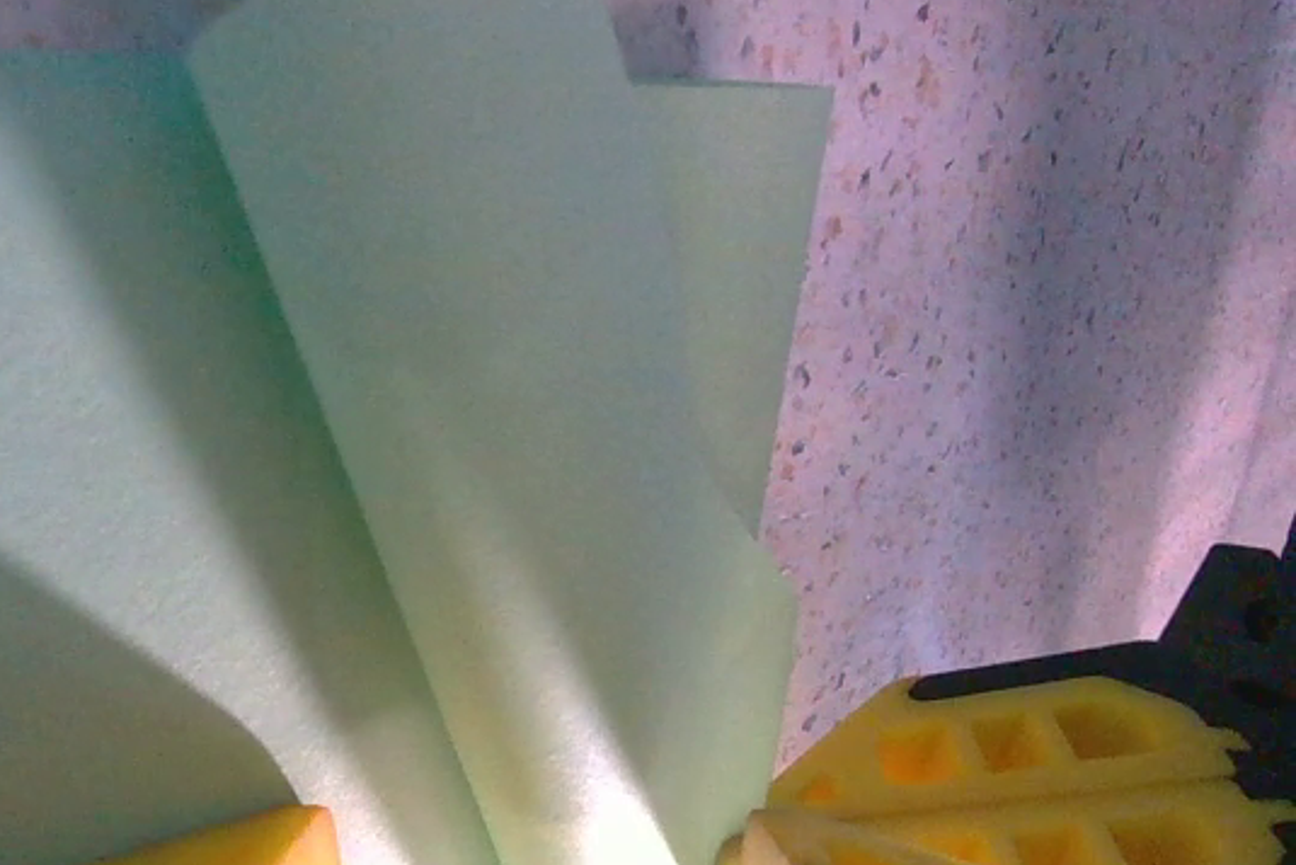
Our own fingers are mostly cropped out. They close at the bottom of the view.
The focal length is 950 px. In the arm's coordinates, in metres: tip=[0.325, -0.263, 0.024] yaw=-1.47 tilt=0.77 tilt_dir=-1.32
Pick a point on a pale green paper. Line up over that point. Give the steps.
Pale green paper: pixel (420, 100)
Going straight down, the gripper lands at: (455, 801)
Error right in the picture ~ -0.004 m
Error up in the picture ~ 0.069 m
Picture right, in the arm's axes = (cos(yaw), sin(yaw)) = (cos(-1.47), sin(-1.47)) = (0.101, -0.995)
Picture up, in the arm's axes = (-sin(yaw), cos(yaw)) = (0.995, 0.101)
Move = error right * picture right + error up * picture up = -0.004 * (0.101, -0.995) + 0.069 * (0.995, 0.101) = (0.068, 0.011) m
New position = tip + move = (0.325, -0.263) + (0.068, 0.011) = (0.393, -0.252) m
Length of the move = sqrt(0.068**2 + 0.011**2) = 0.069 m
Lined up already (within 0.02 m)? 0.069 >= 0.02, so no
